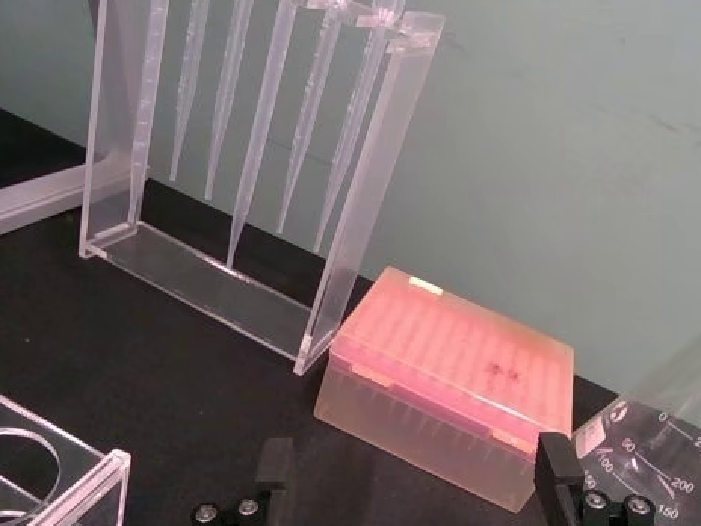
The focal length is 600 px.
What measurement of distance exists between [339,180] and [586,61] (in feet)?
1.25

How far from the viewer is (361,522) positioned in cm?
25.2

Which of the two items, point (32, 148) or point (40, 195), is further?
point (32, 148)

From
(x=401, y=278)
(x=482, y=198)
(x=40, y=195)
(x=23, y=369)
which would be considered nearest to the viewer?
(x=23, y=369)

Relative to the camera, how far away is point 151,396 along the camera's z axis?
283 millimetres

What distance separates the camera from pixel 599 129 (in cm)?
59.6

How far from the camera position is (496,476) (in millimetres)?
267

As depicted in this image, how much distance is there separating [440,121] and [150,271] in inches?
15.99

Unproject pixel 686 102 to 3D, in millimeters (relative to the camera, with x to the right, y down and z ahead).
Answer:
(323, -155, 559)

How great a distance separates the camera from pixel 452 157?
0.67 metres

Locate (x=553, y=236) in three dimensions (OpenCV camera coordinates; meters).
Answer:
(0.226, -0.029, 0.653)

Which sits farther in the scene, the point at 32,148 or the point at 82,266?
the point at 32,148

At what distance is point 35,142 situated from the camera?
0.47 m

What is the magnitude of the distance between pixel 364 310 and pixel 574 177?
42.0cm

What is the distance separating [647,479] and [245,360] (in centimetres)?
20.1

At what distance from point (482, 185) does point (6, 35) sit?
0.69 metres

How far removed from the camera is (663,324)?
0.64 m

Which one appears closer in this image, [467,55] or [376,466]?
[376,466]

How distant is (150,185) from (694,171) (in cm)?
50.9

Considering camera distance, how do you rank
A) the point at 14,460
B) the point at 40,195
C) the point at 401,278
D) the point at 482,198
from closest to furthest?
the point at 14,460 → the point at 401,278 → the point at 40,195 → the point at 482,198

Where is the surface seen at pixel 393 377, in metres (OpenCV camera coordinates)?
(0.019, 0.051, 0.264)

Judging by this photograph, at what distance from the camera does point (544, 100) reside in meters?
0.60

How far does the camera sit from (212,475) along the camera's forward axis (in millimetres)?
255
